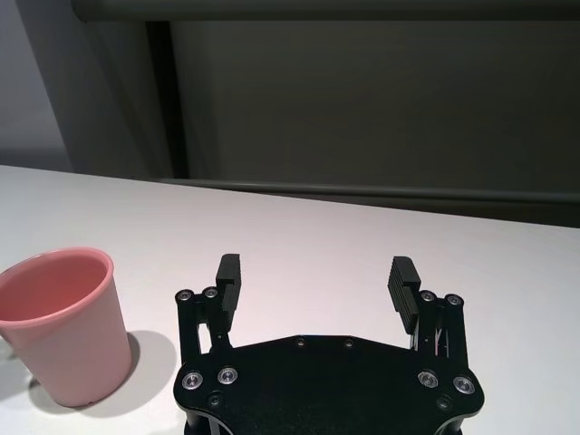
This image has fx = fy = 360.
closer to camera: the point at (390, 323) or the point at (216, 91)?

point at (390, 323)

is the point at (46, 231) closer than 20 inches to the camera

Yep.

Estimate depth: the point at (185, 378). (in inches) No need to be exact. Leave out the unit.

4

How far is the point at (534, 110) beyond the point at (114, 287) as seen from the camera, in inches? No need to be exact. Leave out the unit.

23

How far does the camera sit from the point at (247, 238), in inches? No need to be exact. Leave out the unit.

16

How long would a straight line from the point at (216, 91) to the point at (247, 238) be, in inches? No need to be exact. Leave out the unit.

24

